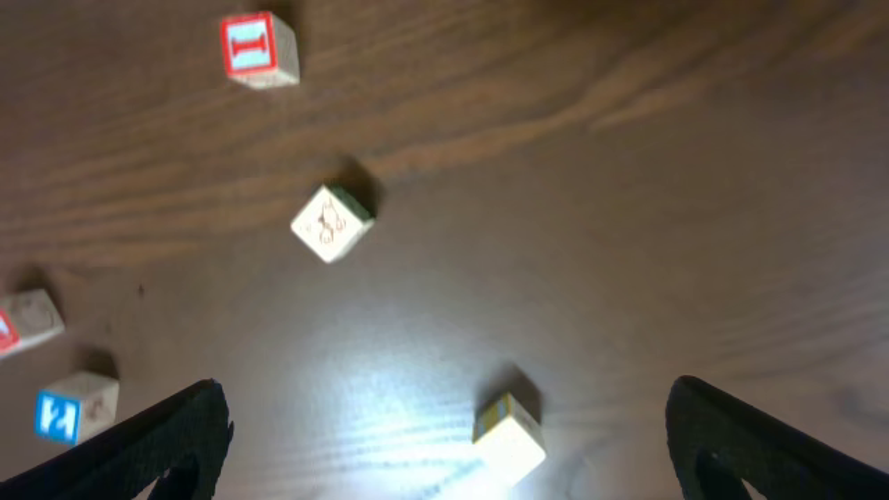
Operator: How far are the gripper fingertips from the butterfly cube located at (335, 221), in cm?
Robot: ~16.7 centimetres
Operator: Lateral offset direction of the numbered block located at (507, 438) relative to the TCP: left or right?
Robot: right
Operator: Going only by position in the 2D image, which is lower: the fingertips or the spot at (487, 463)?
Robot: the spot at (487, 463)
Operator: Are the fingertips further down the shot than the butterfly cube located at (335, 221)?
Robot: yes
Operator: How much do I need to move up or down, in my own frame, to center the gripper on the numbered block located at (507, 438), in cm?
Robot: 12.8 centimetres down
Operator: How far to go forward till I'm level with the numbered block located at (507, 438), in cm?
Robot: ~11.1 centimetres
